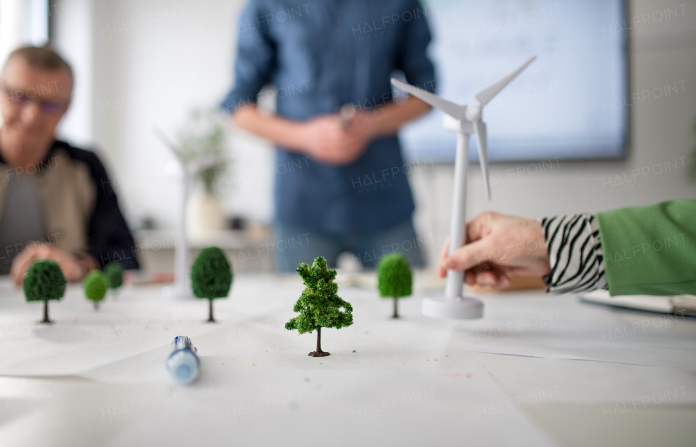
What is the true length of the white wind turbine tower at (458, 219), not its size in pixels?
approx. 23.6 cm

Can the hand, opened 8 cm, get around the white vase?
no

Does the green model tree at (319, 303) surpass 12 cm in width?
no

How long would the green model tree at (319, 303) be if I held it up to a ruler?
approx. 8.6 cm

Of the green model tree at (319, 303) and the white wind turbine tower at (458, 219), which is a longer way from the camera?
the white wind turbine tower

